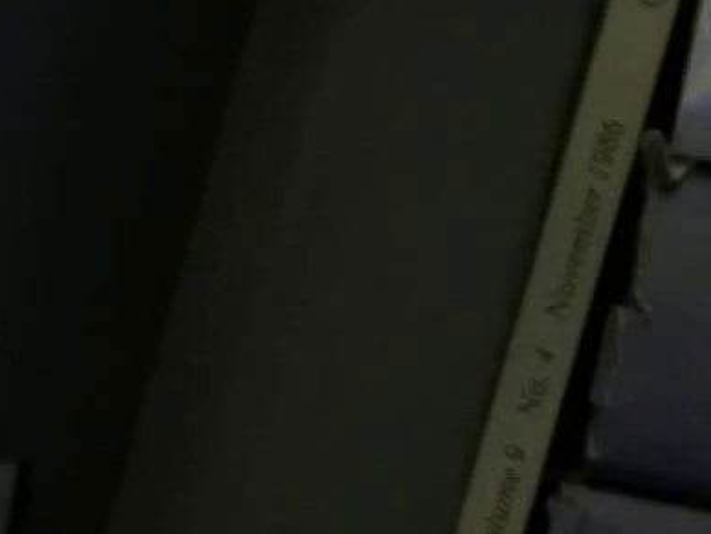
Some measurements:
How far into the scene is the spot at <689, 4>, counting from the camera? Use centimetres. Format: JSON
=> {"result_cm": 18.5}
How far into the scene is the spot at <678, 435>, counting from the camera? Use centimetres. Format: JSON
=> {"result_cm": 17.5}
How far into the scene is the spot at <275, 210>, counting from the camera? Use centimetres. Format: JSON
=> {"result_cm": 34.7}
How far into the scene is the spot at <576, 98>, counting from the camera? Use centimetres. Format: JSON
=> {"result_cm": 34.0}
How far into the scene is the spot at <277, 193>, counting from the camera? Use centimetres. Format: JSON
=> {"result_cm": 34.8}
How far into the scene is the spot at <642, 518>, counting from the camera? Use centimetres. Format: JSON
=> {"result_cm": 17.7}
